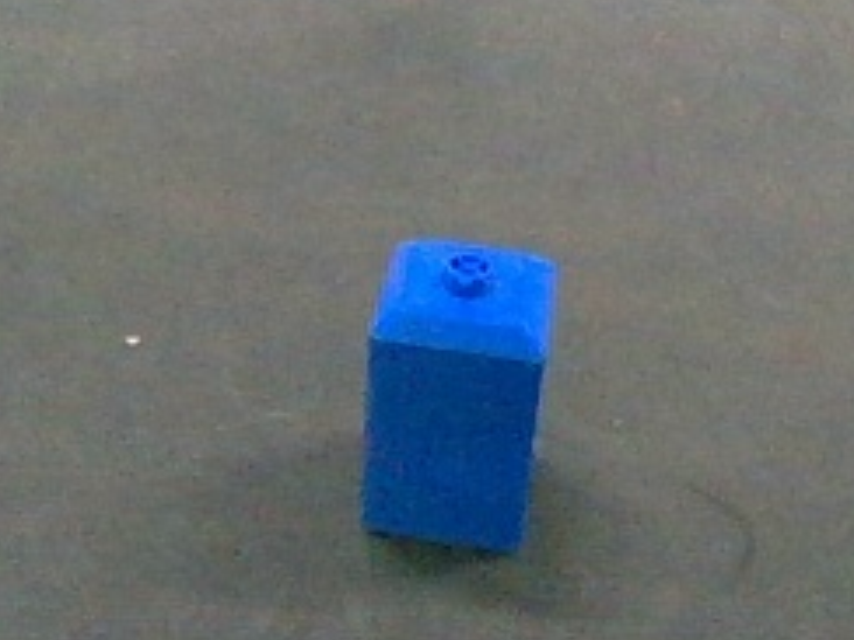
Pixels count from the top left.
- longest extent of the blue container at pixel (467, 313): 0.082 m
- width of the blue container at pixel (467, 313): 0.044 m
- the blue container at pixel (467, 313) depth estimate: 0.361 m
